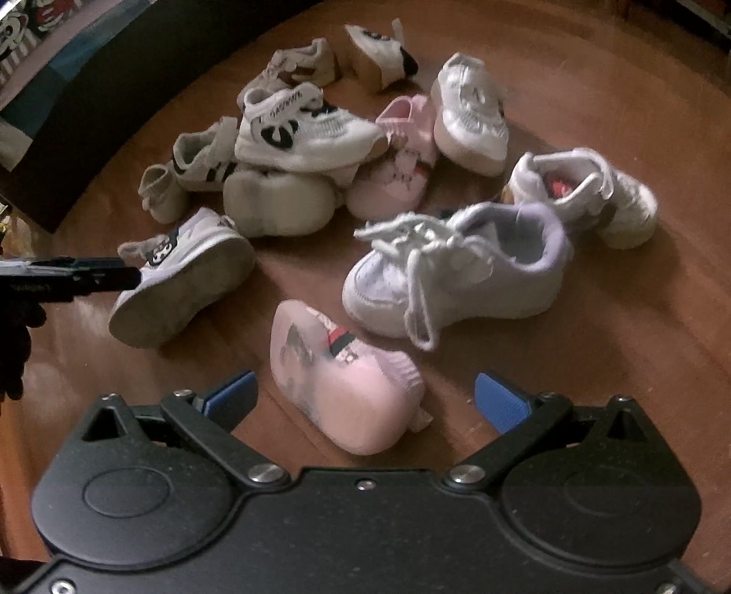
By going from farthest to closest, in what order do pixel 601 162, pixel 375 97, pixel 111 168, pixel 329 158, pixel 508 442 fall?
pixel 111 168
pixel 375 97
pixel 329 158
pixel 601 162
pixel 508 442

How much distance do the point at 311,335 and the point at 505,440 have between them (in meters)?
0.168

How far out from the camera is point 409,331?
22.7 centimetres

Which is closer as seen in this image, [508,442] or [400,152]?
[508,442]

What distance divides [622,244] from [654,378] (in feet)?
0.388

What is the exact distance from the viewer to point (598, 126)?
31.5 centimetres

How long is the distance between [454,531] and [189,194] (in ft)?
1.456

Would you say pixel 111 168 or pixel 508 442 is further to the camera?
pixel 111 168

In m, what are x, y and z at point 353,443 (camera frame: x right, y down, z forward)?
(-0.011, 0.090, 0.196)

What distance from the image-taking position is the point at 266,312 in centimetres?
31.2

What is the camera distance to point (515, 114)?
344 millimetres

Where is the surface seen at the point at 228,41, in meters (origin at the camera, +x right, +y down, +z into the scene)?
(-0.332, -0.595, 0.570)

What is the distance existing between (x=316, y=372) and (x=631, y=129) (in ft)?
1.526

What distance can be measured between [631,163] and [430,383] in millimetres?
339

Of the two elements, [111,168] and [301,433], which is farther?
[111,168]

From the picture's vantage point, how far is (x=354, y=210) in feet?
0.950

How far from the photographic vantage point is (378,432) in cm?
19.2

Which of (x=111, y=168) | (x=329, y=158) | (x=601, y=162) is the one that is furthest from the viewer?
(x=111, y=168)

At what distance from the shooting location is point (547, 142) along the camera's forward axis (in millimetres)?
319

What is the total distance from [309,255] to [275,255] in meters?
0.037

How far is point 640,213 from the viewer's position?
211mm

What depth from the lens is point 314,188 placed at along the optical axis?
0.273 meters

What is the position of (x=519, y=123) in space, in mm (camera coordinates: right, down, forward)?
(174, -206, 337)
